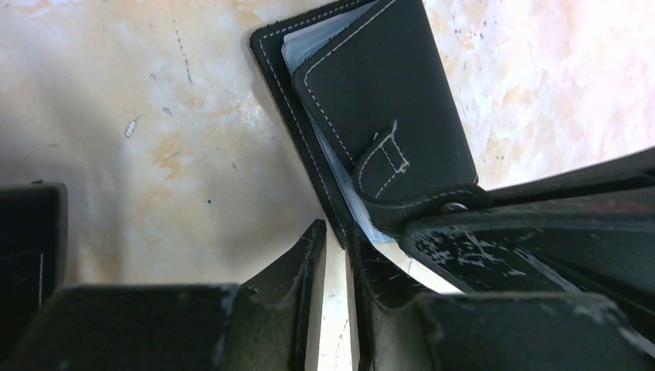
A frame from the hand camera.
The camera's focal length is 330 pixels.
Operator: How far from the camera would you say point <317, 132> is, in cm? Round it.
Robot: Somewhere near 14 cm.
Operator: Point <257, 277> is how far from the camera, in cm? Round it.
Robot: Around 9 cm.
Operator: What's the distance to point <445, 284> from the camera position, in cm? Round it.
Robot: 20 cm.
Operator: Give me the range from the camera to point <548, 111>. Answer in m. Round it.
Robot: It's 0.24 m away.
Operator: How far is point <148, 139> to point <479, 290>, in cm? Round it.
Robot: That's roughly 12 cm.
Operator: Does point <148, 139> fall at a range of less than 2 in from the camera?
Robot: No.
